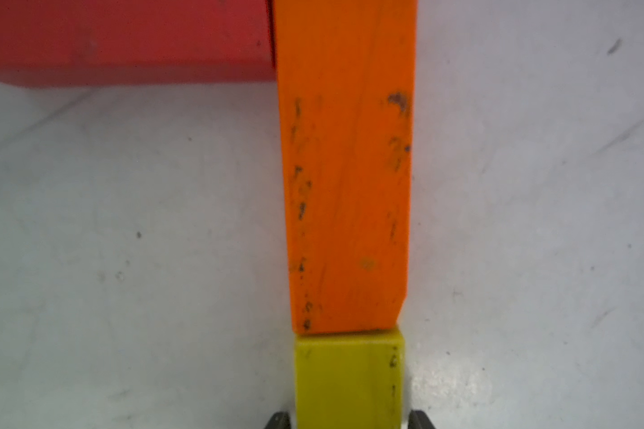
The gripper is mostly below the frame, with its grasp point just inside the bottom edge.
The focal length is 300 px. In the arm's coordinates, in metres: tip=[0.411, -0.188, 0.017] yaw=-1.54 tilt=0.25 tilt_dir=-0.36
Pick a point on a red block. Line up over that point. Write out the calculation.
Red block: at (105, 28)
Going straight down, the gripper lands at: (342, 424)
Gap right in the picture ≈ -0.043 m
Gap up in the picture ≈ 0.094 m
Picture right, in the arm's axes = (cos(yaw), sin(yaw)) = (cos(-1.54), sin(-1.54)) = (0.031, -1.000)
Picture up, in the arm's axes = (-sin(yaw), cos(yaw)) = (1.000, 0.031)
Move = gap right × picture right + gap up × picture up = -0.043 × (0.031, -1.000) + 0.094 × (1.000, 0.031) = (0.093, 0.046) m
Goal = tip + move = (0.411, -0.188) + (0.093, 0.046) = (0.504, -0.142) m
Distance to move = √(0.093² + 0.046²) = 0.104 m
Lined up already (within 0.02 m)? 0.104 ≥ 0.02, so no
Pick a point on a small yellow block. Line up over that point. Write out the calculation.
Small yellow block: at (346, 392)
Going straight down, the gripper lands at: (342, 424)
Gap right in the picture ≈ 0.000 m
Gap up in the picture ≈ 0.022 m
Picture right, in the arm's axes = (cos(yaw), sin(yaw)) = (cos(-1.54), sin(-1.54)) = (0.031, -1.000)
Picture up, in the arm's axes = (-sin(yaw), cos(yaw)) = (1.000, 0.031)
Move = gap right × picture right + gap up × picture up = 0.000 × (0.031, -1.000) + 0.022 × (1.000, 0.031) = (0.022, 0.001) m
Goal = tip + move = (0.411, -0.188) + (0.022, 0.001) = (0.433, -0.187) m
Distance to move = √(0.022² + 0.001²) = 0.022 m
Lined up already (within 0.02 m)? 0.022 ≥ 0.02, so no
